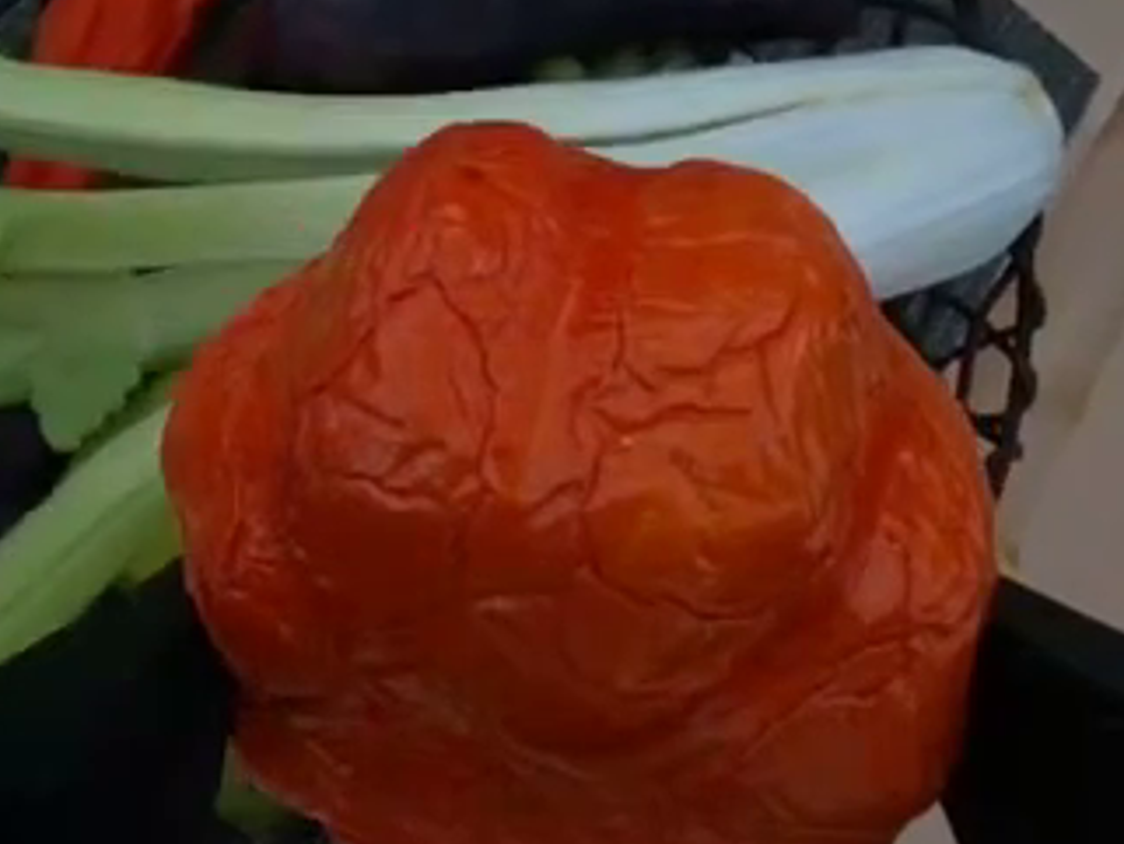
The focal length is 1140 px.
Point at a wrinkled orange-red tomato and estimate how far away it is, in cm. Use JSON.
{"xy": [579, 541], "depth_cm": 7.4}
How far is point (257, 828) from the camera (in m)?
0.23
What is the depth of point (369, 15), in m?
0.24
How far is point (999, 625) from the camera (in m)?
0.09
